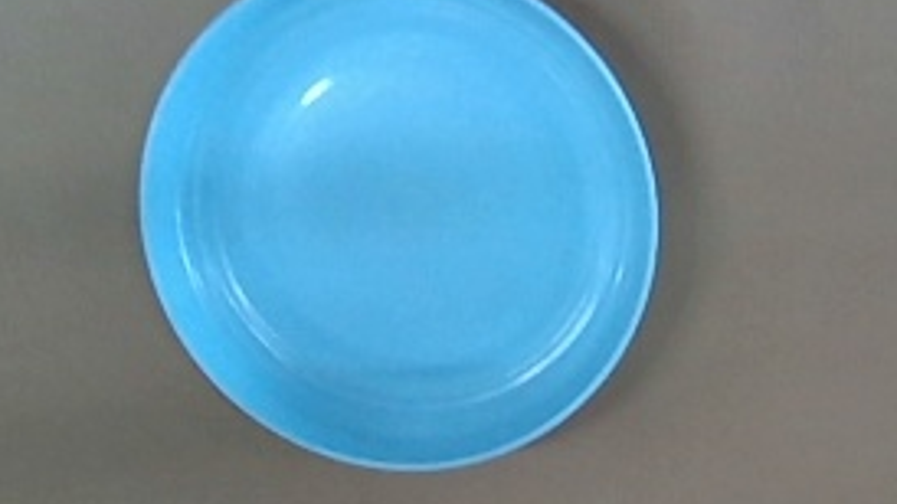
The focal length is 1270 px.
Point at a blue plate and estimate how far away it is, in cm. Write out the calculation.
Location: (404, 217)
Edges: (213, 25), (586, 397)
Span in the image = √((586 − 213)² + (397 − 25)²) = 527 px
Real span ≈ 19.7 cm
Distance = focal length × real span / span in the image = 1270 × 19.7 / 527 = 47.5 cm
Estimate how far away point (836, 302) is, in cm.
49.6
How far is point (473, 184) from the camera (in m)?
0.491
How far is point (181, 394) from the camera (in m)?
0.523
